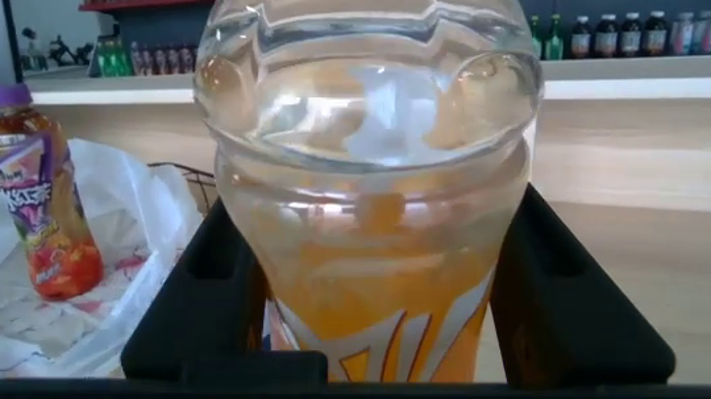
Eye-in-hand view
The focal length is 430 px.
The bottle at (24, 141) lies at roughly 387 mm from the camera.
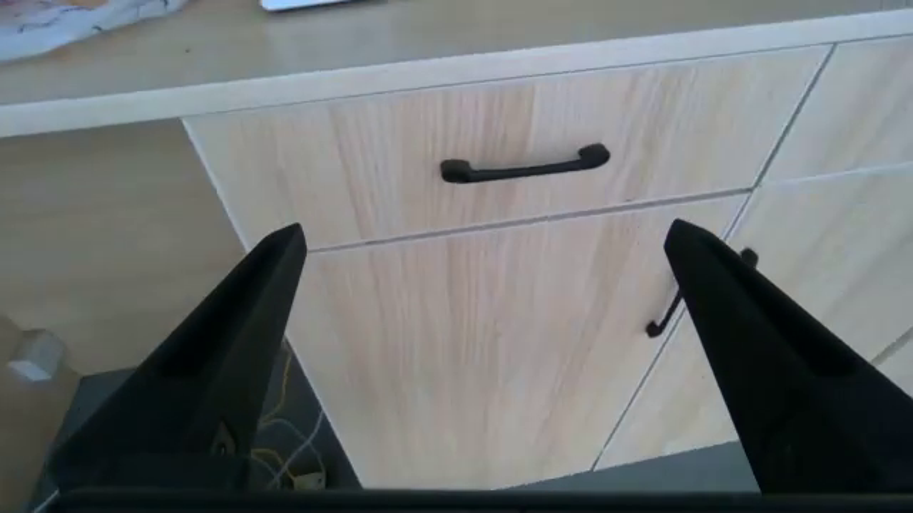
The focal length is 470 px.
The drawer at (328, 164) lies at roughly 326 mm from the camera.
